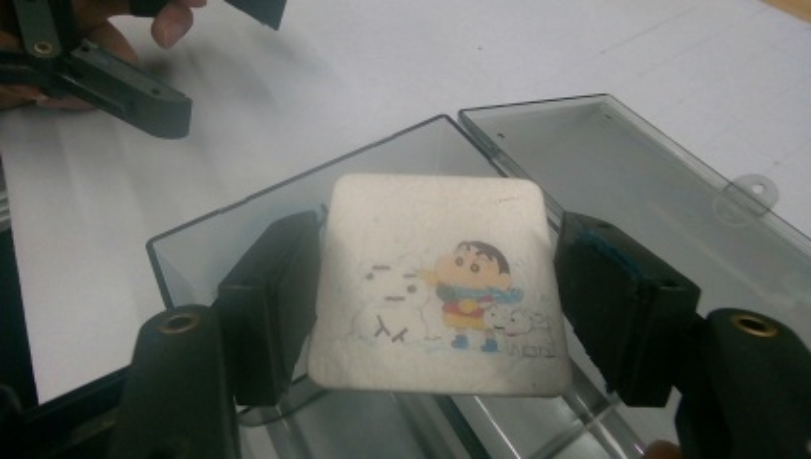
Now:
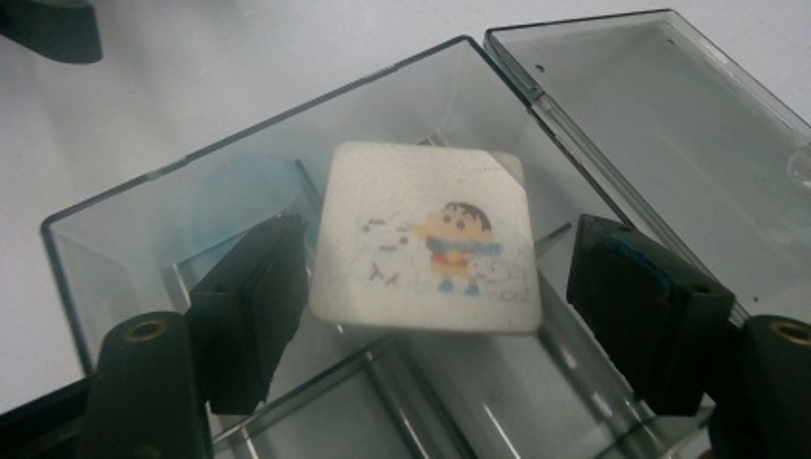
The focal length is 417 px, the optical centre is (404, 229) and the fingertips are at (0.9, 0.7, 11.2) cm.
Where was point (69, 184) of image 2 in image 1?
[146, 232]
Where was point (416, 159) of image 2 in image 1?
[423, 192]
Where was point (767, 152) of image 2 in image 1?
[695, 197]
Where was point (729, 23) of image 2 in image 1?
[654, 103]
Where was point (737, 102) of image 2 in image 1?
[665, 160]
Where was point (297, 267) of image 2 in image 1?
[315, 268]
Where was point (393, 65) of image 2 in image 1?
[390, 136]
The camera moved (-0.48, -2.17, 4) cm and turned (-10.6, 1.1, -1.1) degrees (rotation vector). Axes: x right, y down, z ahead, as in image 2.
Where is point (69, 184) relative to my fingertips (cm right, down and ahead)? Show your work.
Match in image 1: (146, 232)
Lens distortion: small
Without the rotation = (146, 232) rotated by (10.6, -1.1, 1.1) degrees = (131, 148)
Shift in x = 131 - 69 = 62 px
Pixels from centre = 131 - 404 = -273 px
Depth = (focal length * move right - pixels from centre * move ahead) / shift = (417 * (-0.48) - (-273) * 4) / 62 = (-200.16 - (-1092)) / 62 = 891.84 / 62 = 14.4 cm
Right of the camera = (x - centre x) * depth / focal length = (69 - 404) * 14.4 / 417 = -11.6 cm
Down from the camera = (y - centre y) * depth / focal length = (184 - 229) * 14.4 / 417 = -1.6 cm
From the fingertips = (right, down, depth) - fingertips = (-11.6, -1.6, 14.4) - (0.9, 0.7, 11.2) = (-12.5, -2.3, 3.2) cm
Between the fingers? no
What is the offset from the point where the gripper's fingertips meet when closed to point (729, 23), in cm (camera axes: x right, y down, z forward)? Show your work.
Match in image 1: (654, 103)
Lens distortion: small
Without the rotation = (654, 103) rotated by (10.6, -1.1, 1.1) degrees = (665, 20)
Shift in x = 665 - 729 = -64 px
Pixels from centre = 665 - 404 = 261 px
Depth = (focal length * move right - pixels from centre * move ahead) / shift = (417 * (-0.48) - 261 * 4) / (-64) = (-200.16 - 1044) / (-64) = -1244.16 / (-64) = 19.4 cm
Right of the camera: about 15.3 cm
Down from the camera: about -9.6 cm
From the fingertips = (right, down, depth) - fingertips = (15.3, -9.6, 19.4) - (0.9, 0.7, 11.2) = (14.4, -10.3, 8.2) cm
Between the fingers? no
